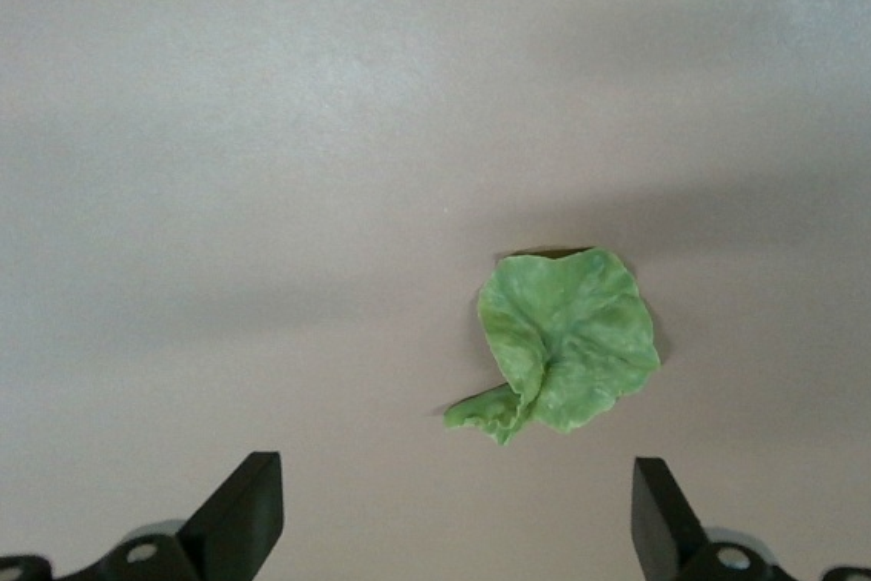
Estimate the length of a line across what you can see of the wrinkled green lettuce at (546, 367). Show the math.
True size ~ 10.9 cm
Edges: (525, 255), (559, 431)
Apparent size = sqrt((559 - 525)**2 + (431 - 255)**2) = 179 px
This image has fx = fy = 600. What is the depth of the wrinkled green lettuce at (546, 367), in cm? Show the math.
Depth = focal length * true size / apparent size = 600 * 10.9 / 179 = 36.5 cm
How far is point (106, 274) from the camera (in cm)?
35.7
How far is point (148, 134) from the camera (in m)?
0.329
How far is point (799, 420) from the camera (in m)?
0.362
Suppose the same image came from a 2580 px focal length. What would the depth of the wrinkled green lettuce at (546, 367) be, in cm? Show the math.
Depth = focal length * true size / apparent size = 2580 * 10.9 / 179 = 157.1 cm
